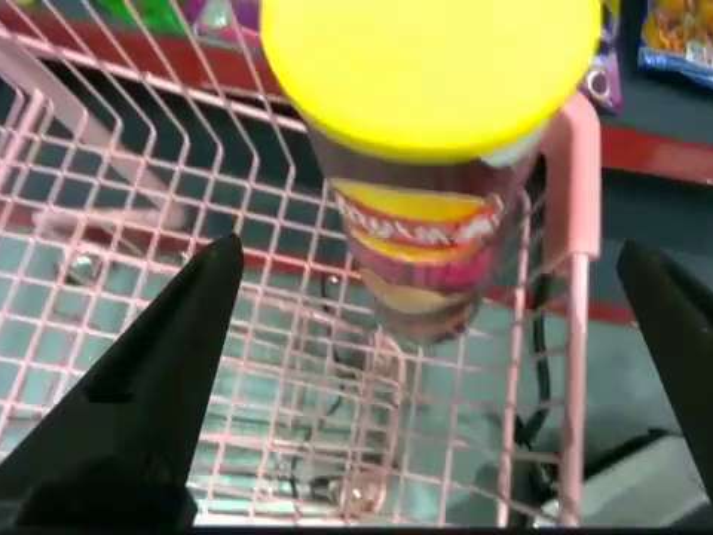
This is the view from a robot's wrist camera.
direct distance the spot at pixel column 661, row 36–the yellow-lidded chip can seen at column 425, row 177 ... 19.4 inches.
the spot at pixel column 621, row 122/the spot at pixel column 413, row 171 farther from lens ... The spot at pixel column 621, row 122.
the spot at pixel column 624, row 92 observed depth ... 18.1 inches.
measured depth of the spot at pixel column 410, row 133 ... 3.9 inches.
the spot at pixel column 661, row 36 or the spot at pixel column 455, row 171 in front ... The spot at pixel column 455, row 171.
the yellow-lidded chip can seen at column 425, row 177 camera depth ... 4.3 inches.
